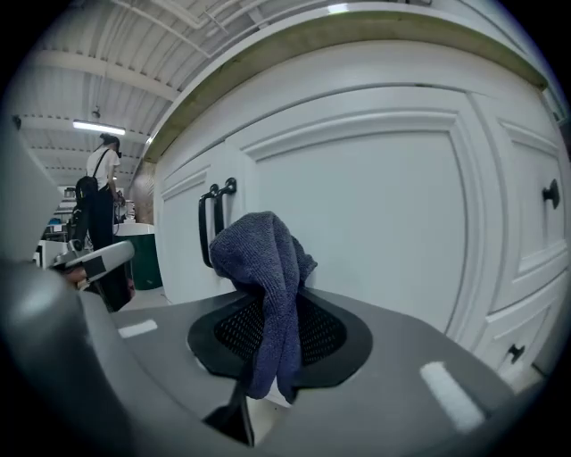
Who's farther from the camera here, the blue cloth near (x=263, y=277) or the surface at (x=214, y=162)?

The surface at (x=214, y=162)

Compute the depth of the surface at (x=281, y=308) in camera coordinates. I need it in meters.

About 0.081 meters

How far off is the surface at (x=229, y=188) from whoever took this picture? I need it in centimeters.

About 13.9 centimeters

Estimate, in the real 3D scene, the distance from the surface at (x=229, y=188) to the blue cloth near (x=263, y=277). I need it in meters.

About 0.104 meters

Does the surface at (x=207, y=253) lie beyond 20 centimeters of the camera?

No

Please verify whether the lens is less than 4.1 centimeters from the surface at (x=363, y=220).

No

